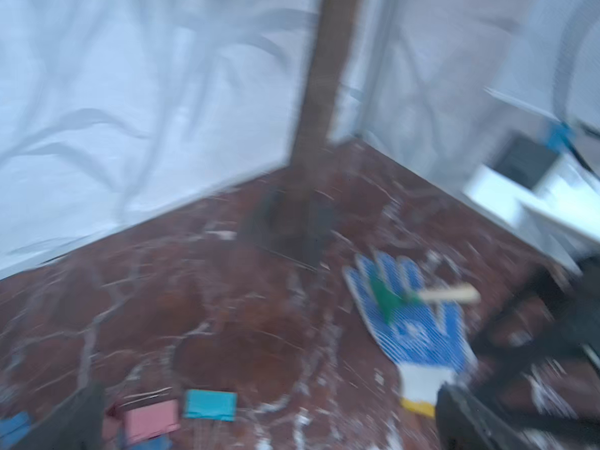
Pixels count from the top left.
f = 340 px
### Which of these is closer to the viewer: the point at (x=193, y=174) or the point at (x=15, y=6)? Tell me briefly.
The point at (x=15, y=6) is nearer.

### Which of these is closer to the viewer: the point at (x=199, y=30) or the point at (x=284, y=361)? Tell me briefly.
The point at (x=284, y=361) is nearer.

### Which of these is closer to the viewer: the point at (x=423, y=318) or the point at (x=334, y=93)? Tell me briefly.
The point at (x=334, y=93) is nearer.

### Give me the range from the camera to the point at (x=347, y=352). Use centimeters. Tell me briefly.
The camera is 44.4 cm from the point at (x=347, y=352).

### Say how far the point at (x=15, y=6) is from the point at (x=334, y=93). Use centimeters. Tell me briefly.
My estimate is 36.4 cm.

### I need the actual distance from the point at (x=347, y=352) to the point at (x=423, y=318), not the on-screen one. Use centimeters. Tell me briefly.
About 12.3 cm, straight-line.

